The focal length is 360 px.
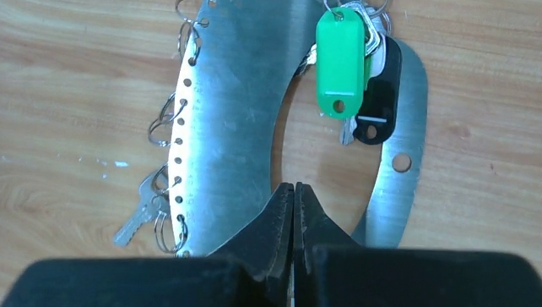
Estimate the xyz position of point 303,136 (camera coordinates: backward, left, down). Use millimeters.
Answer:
(-177, -16, -8)

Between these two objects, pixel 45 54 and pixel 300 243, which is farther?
pixel 45 54

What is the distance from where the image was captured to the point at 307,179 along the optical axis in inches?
7.05

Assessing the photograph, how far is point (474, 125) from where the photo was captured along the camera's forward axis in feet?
0.51

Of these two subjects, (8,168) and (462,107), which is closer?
(462,107)

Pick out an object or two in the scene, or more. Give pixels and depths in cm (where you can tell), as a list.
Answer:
- keyring (227, 100)
- keys (354, 74): 15.5 cm

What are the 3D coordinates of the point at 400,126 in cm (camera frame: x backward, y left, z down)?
(-16.1, -5.9, -1.2)

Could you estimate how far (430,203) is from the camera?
0.17m

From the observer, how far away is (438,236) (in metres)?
0.17

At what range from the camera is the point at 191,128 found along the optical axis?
0.587 ft

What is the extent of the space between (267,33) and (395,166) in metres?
0.09

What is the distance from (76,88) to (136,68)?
4.0cm

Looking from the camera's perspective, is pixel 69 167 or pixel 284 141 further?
pixel 69 167

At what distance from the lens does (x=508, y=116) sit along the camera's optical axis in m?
0.15

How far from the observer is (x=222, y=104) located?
0.17 meters

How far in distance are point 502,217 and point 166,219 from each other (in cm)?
16.8

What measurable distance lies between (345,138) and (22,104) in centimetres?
18.9

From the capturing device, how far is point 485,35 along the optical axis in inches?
5.95
